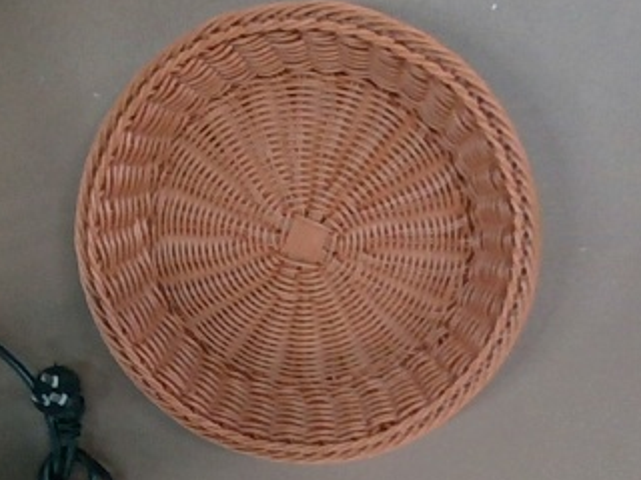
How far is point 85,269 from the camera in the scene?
50.5 cm

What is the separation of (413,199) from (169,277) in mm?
177

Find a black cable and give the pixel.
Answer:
[71, 473]

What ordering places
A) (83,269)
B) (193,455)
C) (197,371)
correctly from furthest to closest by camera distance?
1. (193,455)
2. (197,371)
3. (83,269)

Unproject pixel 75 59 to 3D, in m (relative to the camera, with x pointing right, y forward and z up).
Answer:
(-0.164, 0.536, 0.120)

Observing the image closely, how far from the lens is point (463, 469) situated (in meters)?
0.569

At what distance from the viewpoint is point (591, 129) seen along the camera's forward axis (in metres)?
0.522

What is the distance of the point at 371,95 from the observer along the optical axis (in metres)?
0.512

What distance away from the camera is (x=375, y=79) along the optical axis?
0.508 m

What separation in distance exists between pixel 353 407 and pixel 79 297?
8.48 inches

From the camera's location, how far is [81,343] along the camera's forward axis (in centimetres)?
57.1

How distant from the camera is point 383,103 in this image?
0.512 metres

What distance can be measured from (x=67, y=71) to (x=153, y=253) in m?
0.134

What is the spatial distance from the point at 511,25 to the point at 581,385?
251mm

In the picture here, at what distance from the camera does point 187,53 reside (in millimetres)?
476

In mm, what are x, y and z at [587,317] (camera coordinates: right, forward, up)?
(187, 543, -55)

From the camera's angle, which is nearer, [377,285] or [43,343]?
[377,285]

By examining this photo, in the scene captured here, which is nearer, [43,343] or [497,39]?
[497,39]
